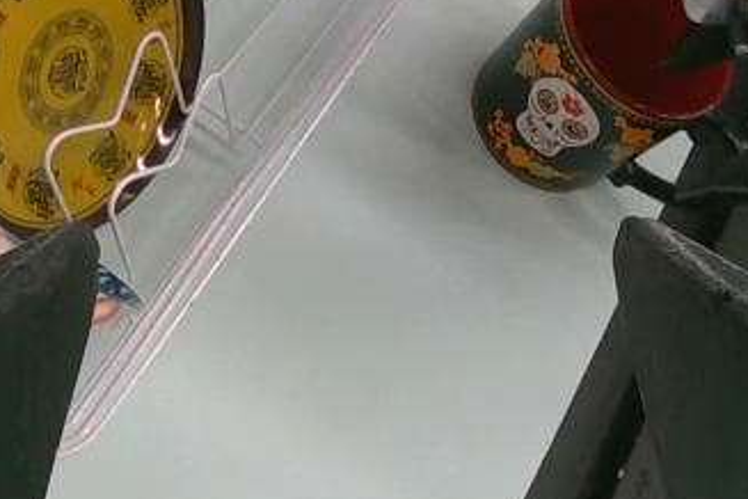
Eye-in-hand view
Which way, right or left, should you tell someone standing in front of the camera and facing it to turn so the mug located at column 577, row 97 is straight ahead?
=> left
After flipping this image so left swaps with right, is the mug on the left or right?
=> left
